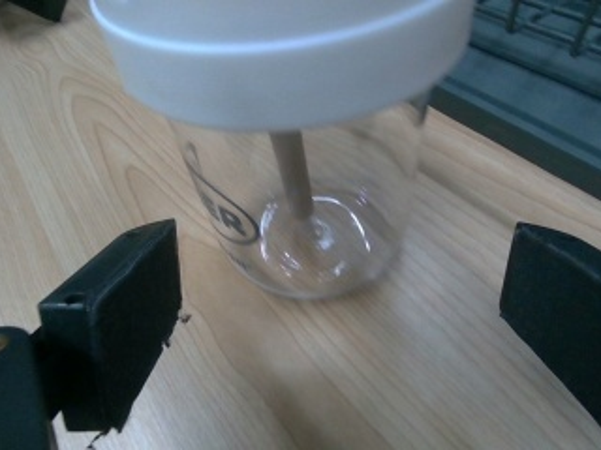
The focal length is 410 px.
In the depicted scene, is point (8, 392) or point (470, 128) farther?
point (470, 128)

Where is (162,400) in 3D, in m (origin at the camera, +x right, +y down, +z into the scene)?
(-0.045, 0.057, 0.132)

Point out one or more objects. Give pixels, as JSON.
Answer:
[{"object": "white lid", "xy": [278, 57]}]

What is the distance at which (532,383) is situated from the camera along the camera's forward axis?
0.411 ft

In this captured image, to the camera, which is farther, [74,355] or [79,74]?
[79,74]

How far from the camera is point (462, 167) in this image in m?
0.18

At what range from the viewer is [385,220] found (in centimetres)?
13.8

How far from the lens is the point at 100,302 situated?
0.205 feet

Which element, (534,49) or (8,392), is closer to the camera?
(8,392)

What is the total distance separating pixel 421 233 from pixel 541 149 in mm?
69

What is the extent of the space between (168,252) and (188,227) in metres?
0.10

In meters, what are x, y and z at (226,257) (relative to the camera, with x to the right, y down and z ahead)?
(-0.030, 0.013, 0.166)

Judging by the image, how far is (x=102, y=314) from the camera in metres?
0.06

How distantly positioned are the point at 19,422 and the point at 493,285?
0.469 ft

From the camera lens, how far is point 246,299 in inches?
6.02

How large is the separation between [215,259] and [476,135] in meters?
0.14

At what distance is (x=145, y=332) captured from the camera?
0.08 meters

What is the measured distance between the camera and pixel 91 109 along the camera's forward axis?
24.2 centimetres
